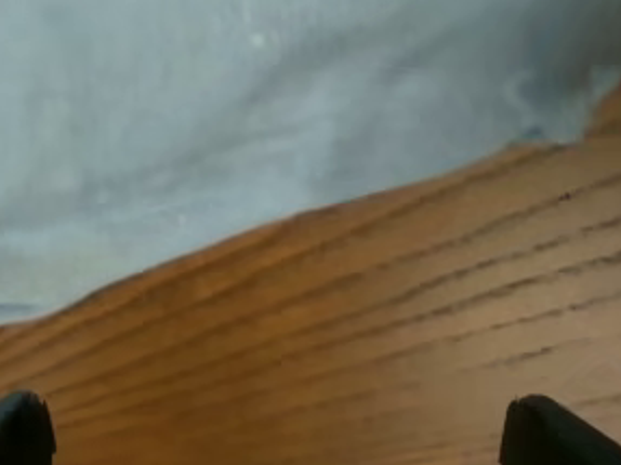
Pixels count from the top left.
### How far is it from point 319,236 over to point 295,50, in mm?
approx. 52 millimeters

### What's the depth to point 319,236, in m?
approx. 0.193 meters

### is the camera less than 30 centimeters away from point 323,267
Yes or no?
yes

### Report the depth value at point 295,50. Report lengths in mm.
approx. 169 millimeters

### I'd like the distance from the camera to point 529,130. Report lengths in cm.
approx. 16.1 centimeters

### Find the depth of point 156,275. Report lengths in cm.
approx. 21.8 centimeters

